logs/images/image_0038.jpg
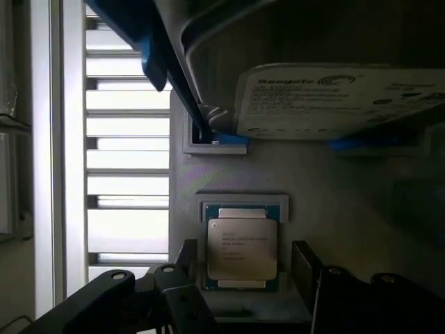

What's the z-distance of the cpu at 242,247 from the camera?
16.4 cm.
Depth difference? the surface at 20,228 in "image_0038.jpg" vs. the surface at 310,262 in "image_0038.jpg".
85.5 cm.
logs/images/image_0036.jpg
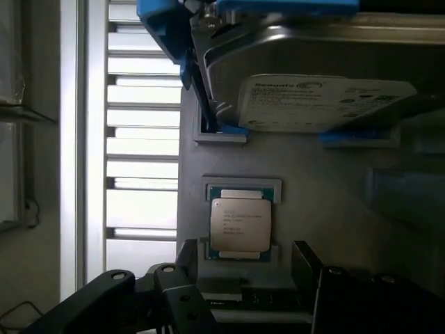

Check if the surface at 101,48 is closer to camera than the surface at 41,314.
Yep.
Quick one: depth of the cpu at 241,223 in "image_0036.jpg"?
19.3 cm.
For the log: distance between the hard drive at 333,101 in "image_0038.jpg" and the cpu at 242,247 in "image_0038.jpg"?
11.0 cm.
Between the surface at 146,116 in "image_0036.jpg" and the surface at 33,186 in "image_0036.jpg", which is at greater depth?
The surface at 33,186 in "image_0036.jpg".
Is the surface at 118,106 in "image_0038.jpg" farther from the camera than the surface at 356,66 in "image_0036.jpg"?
Yep.
